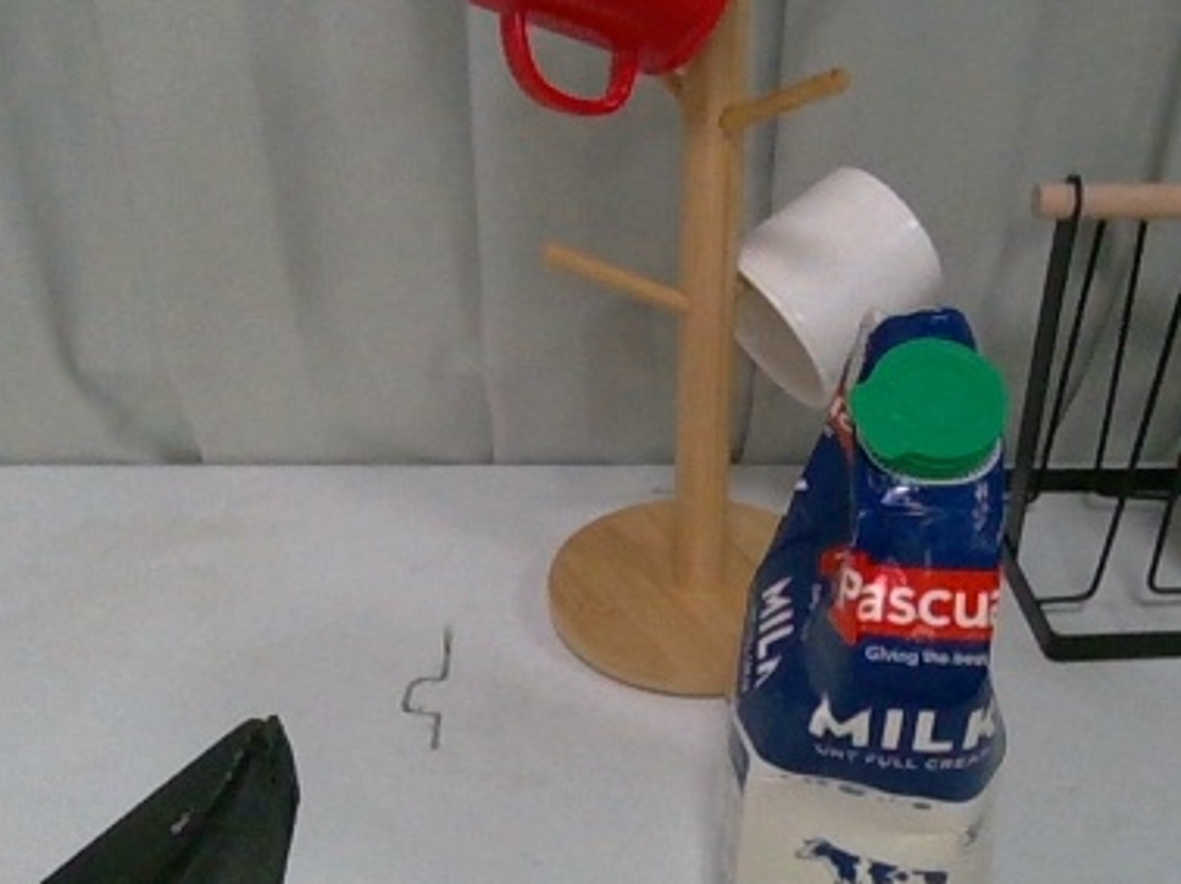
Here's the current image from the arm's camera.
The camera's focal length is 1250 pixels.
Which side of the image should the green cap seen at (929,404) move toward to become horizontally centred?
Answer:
Left
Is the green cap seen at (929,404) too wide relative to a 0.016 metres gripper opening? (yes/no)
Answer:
Yes
